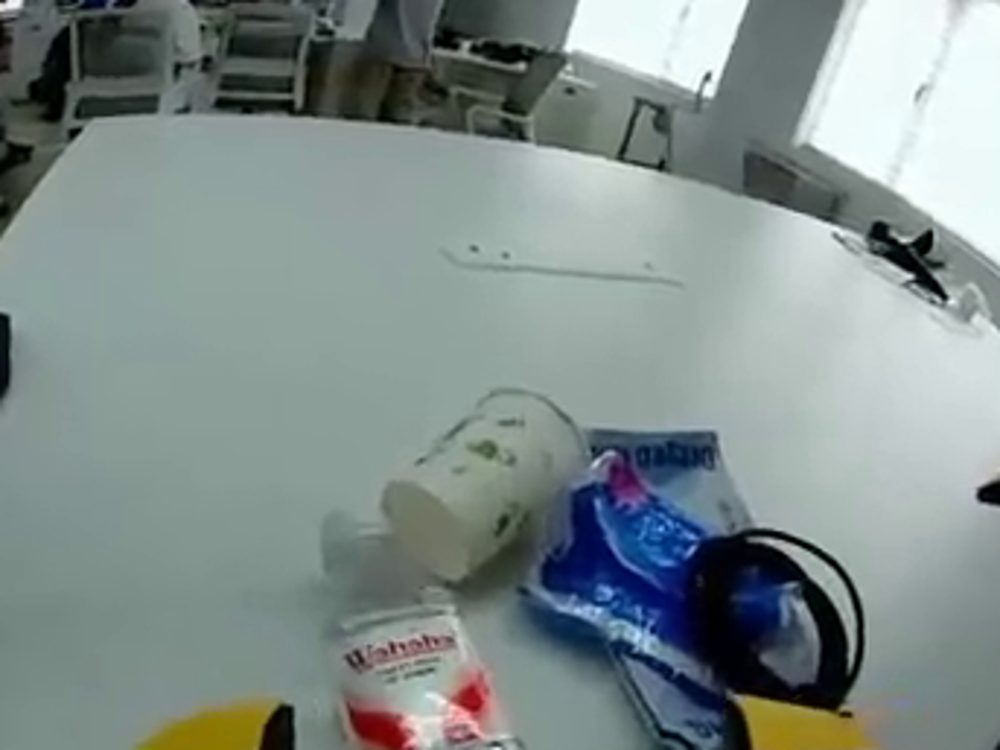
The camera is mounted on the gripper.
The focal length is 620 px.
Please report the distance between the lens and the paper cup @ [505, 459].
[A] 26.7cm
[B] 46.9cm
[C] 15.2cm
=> [A] 26.7cm
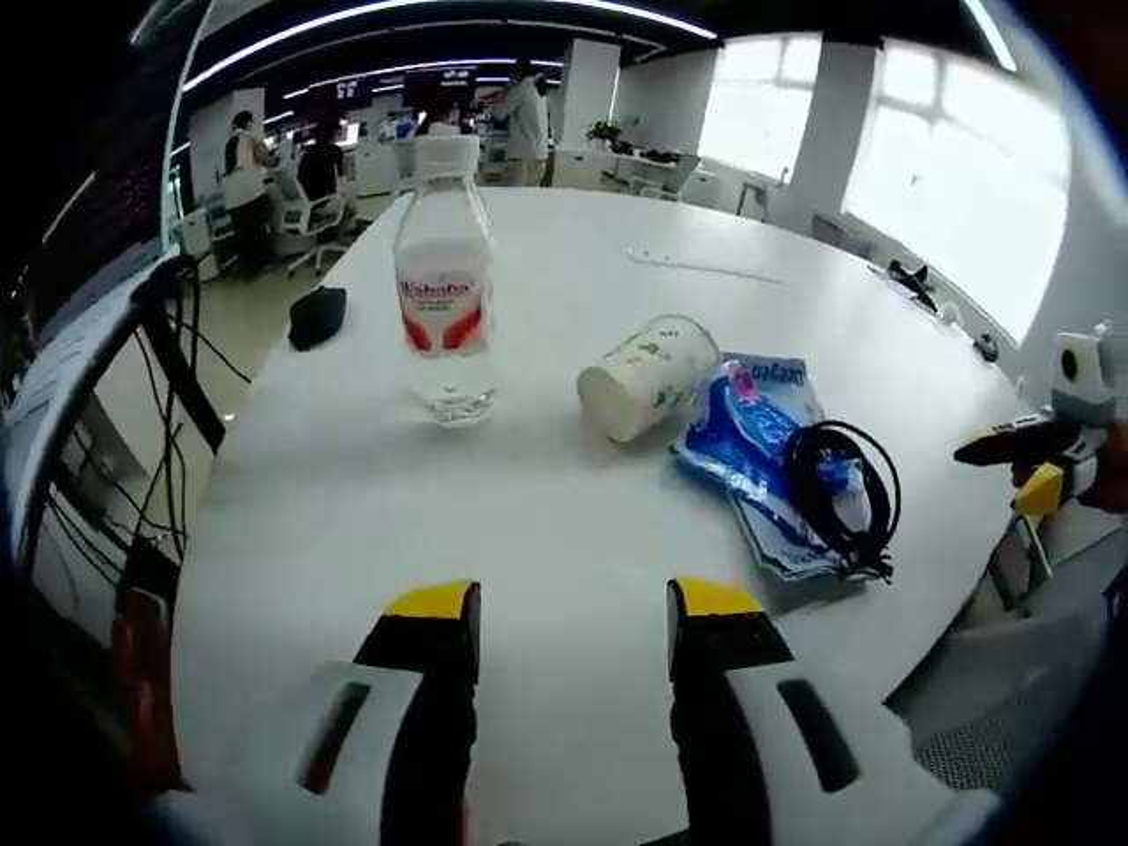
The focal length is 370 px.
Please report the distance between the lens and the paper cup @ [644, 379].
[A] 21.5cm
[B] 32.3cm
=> [A] 21.5cm
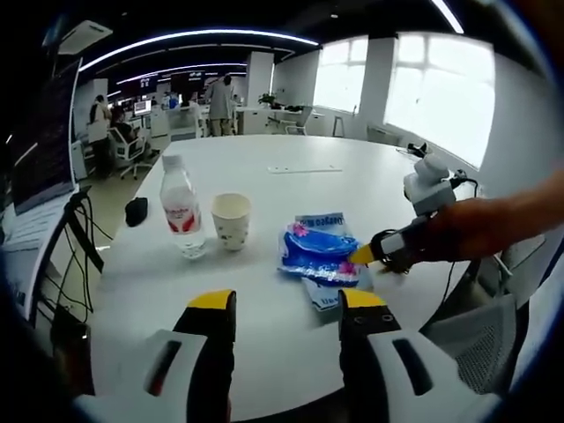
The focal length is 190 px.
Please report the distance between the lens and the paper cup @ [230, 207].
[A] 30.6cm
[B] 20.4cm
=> [A] 30.6cm
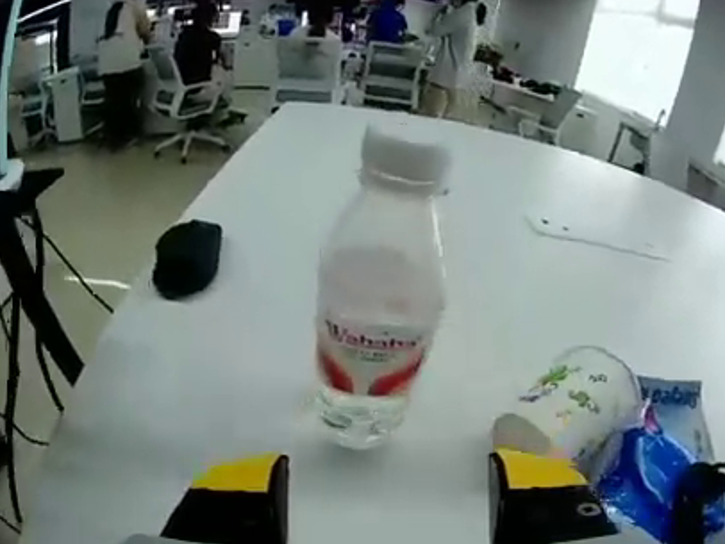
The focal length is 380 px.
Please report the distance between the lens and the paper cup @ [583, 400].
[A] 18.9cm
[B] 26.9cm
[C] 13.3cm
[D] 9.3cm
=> [A] 18.9cm
